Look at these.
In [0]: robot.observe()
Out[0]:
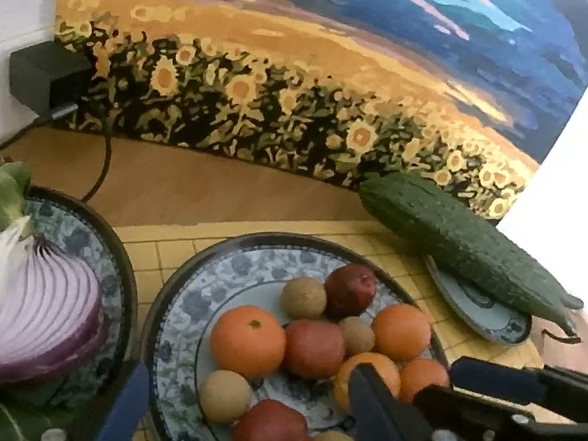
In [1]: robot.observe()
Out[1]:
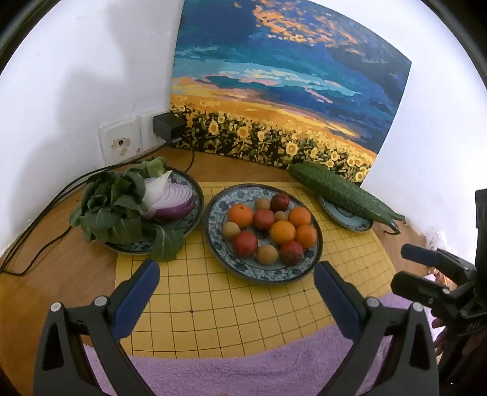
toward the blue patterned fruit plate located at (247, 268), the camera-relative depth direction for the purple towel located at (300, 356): farther
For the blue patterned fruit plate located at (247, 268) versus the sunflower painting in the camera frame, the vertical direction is down.
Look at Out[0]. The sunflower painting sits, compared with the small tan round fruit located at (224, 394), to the right in the photo.
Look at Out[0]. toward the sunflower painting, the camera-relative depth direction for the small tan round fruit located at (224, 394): farther
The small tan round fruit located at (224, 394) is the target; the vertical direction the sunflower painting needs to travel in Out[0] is down.
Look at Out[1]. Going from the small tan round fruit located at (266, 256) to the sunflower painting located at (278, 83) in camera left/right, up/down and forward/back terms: 0.04 meters to the right, 0.29 meters up and 0.07 meters forward.
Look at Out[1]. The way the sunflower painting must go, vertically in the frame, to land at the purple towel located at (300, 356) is down.
